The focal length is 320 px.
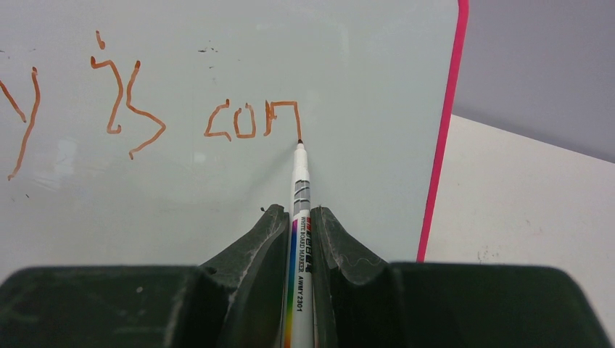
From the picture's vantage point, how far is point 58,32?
16.5 cm

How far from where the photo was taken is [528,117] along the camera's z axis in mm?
496

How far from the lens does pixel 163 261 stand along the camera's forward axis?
0.225m

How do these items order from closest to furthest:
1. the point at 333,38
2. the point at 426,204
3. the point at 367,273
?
the point at 367,273 → the point at 333,38 → the point at 426,204

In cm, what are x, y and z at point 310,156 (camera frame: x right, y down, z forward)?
(0.4, -1.1, 20.8)

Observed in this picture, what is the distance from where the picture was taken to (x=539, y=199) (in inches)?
16.62

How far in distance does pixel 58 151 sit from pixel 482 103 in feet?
1.796

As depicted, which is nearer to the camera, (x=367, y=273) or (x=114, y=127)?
(x=367, y=273)

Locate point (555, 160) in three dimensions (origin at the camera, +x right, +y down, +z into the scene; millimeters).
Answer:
(377, -19, 469)

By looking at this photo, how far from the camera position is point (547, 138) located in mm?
507

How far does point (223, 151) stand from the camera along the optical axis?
201 millimetres

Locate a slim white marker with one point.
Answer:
[301, 175]

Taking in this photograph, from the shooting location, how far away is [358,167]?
21.4 centimetres

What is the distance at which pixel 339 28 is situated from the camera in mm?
180

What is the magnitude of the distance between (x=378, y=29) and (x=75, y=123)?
0.186m

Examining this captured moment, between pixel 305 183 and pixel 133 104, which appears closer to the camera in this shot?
pixel 305 183

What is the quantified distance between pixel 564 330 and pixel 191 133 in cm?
19.4

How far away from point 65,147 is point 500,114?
56.8 cm
